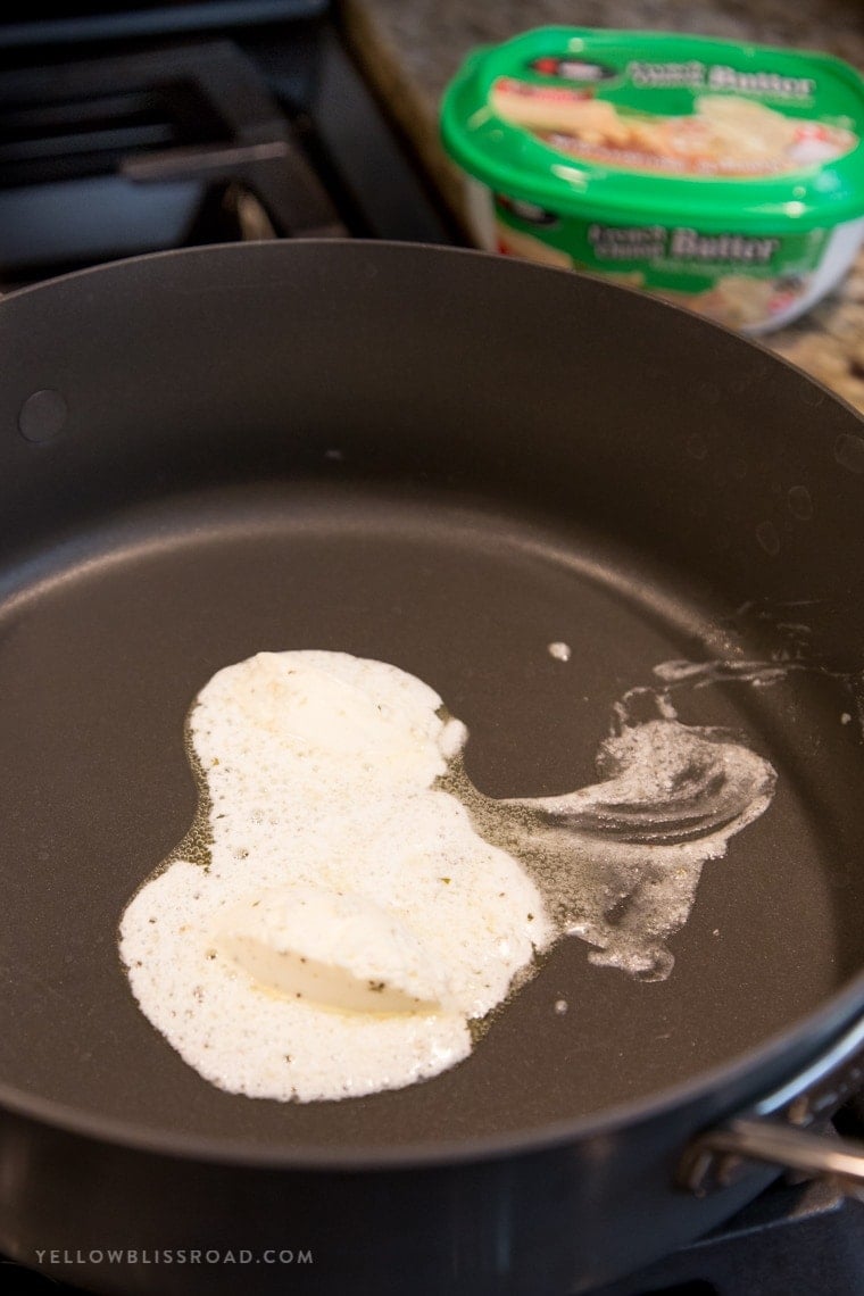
the foamy butter @ (400, 879) overall length (centimeters) = 16.0
